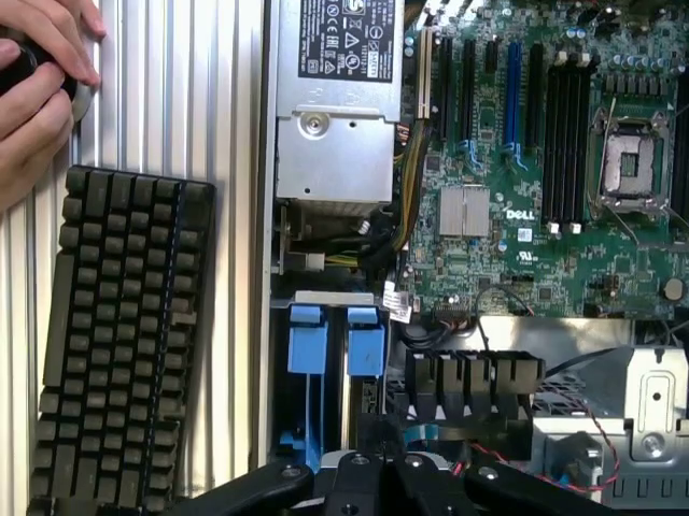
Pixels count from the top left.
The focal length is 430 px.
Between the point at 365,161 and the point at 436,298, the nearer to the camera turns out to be the point at 365,161.
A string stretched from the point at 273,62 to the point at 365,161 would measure 7.0 cm.
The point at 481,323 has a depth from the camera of 40.3 cm.
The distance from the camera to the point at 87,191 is 35.8 cm.
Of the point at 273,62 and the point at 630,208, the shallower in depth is the point at 273,62.
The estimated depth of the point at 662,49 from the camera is 38.8 cm.
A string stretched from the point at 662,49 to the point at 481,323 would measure 30.3 cm.
